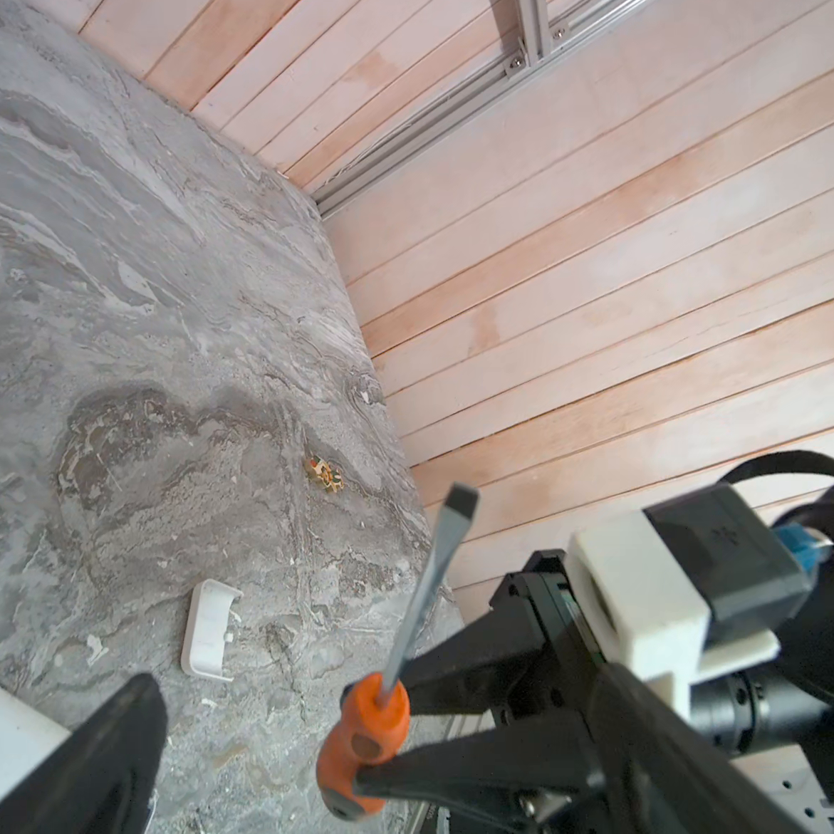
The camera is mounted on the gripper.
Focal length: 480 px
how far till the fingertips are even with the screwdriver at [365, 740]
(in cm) Roughly 3.4 cm.
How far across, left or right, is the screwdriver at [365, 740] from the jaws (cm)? 0.2 cm to the left.
